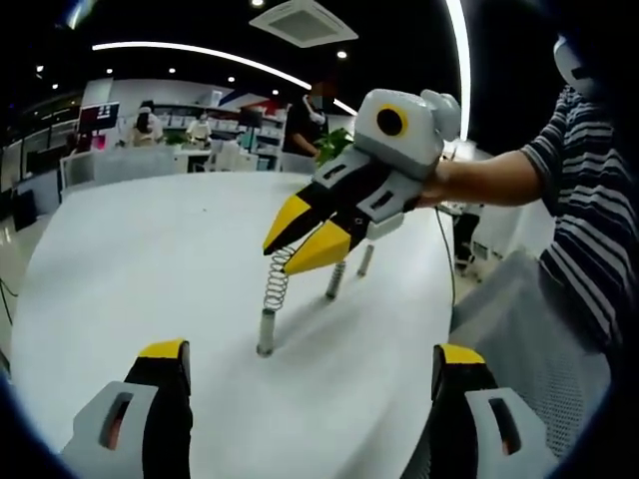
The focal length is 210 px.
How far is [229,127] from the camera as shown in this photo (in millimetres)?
4087

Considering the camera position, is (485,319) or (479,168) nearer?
(479,168)

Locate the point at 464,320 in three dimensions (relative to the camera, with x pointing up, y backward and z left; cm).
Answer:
(-13.3, -29.9, -26.7)

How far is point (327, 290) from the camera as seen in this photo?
0.289m

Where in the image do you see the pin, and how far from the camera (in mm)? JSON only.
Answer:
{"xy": [267, 334], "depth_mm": 174}

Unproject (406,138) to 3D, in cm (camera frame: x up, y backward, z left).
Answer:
(8.5, -13.8, -7.0)

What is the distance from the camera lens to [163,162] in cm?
85.9

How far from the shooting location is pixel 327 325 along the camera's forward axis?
0.242m

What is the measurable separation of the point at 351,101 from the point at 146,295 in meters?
5.730

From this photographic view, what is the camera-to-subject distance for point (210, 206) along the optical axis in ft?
1.723

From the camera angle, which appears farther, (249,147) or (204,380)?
(249,147)

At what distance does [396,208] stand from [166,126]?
5096 mm

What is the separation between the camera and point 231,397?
0.134 meters

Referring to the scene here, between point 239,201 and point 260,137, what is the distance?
15.810 feet

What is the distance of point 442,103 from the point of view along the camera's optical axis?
121 mm

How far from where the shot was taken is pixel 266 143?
4.713 m

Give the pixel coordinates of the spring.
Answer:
(275, 280)

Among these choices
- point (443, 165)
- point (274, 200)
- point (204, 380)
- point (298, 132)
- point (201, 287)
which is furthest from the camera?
point (298, 132)

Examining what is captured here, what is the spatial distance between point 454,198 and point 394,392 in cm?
23.7
